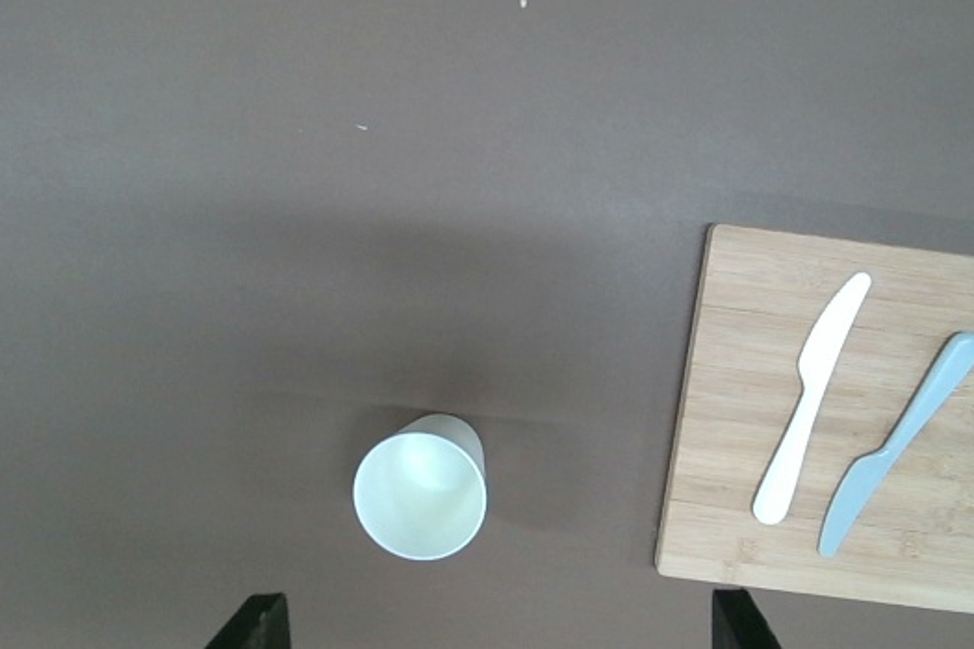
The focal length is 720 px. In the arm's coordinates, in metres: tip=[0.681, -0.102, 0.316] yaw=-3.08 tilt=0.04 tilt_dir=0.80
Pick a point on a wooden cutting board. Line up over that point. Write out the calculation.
Wooden cutting board: at (941, 540)
Where the gripper would land: (540, 362)
Offset right in the picture: about 0.269 m
Offset up in the picture: about -0.123 m
Picture right, in the arm's axes = (cos(yaw), sin(yaw)) = (cos(-3.08), sin(-3.08)) = (-0.998, -0.062)
Picture up, in the arm's axes = (-sin(yaw), cos(yaw)) = (0.062, -0.998)
Move = offset right * picture right + offset up * picture up = 0.269 * (-0.998, -0.062) + (-0.123) * (0.062, -0.998) = (-0.276, 0.106) m
New position = tip + move = (0.681, -0.102) + (-0.276, 0.106) = (0.405, 0.004) m
Length of the move = sqrt((-0.276)^2 + 0.106^2) = 0.296 m
Already lined up (within 0.02 m)? 0.296 >= 0.02, so no
